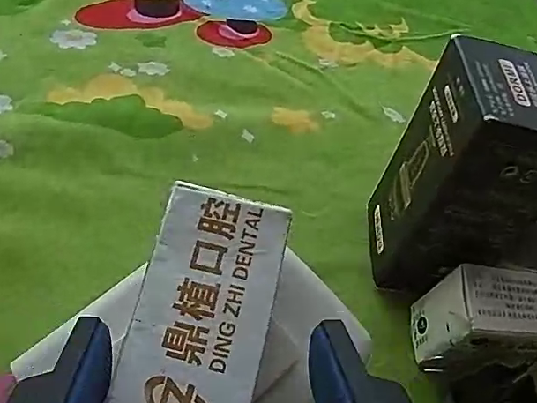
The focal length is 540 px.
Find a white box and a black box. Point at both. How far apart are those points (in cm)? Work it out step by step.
White box: pixel (195, 340), depth ≈ 11.5 cm
Black box: pixel (493, 141), depth ≈ 12.4 cm
Offset in the image plane ≈ 8.7 cm
Depth offset = 12.4 − 11.5 = 0.9 cm
Total distance = √(offset in the image plane² + depth offset²) = √(8.7² + 0.9²) = 8.7 cm
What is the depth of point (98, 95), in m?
0.210
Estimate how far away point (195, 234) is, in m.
0.129
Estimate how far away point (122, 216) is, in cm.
17.9
